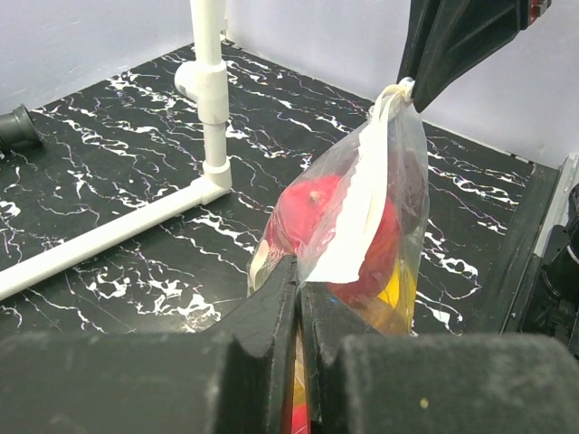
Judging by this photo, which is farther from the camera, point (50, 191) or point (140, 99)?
point (140, 99)

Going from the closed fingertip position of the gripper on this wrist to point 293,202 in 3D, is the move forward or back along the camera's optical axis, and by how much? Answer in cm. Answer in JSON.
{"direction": "forward", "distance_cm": 5.7}

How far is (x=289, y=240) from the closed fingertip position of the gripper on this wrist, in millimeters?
44

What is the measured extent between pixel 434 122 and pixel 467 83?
3.18 inches

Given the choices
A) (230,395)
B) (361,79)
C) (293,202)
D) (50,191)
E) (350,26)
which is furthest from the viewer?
(361,79)

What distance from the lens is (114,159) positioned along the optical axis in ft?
1.842

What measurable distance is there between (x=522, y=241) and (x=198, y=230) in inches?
16.21

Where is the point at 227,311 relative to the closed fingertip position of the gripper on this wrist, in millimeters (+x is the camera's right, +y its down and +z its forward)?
(-66, 78, 253)

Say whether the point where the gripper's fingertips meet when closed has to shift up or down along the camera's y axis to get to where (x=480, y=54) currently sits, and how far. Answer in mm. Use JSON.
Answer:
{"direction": "up", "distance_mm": 124}

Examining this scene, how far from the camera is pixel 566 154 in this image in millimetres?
621

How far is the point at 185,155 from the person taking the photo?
0.576m

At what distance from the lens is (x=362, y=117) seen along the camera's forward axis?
26.46 inches

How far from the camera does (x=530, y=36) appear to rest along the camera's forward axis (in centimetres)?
55.8

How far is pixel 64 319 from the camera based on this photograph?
1.276 ft

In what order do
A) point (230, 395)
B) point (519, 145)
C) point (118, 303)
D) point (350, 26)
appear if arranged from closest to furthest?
point (230, 395) < point (118, 303) < point (519, 145) < point (350, 26)

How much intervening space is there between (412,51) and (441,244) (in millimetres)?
296

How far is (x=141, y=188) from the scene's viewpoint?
0.522 meters

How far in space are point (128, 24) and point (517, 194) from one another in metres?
0.718

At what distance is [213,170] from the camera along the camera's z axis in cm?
48.0

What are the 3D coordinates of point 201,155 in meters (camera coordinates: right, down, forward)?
(-0.128, -0.090, 0.578)

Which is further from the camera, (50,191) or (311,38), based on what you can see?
(311,38)

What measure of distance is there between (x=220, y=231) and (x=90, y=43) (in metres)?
0.451

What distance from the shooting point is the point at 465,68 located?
250 mm

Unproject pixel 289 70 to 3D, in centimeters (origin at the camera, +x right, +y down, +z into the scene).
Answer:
(0.2, -29.2, 78.0)

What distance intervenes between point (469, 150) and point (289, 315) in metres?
0.615

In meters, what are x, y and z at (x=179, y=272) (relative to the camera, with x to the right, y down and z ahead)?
(-0.120, 0.061, 0.434)
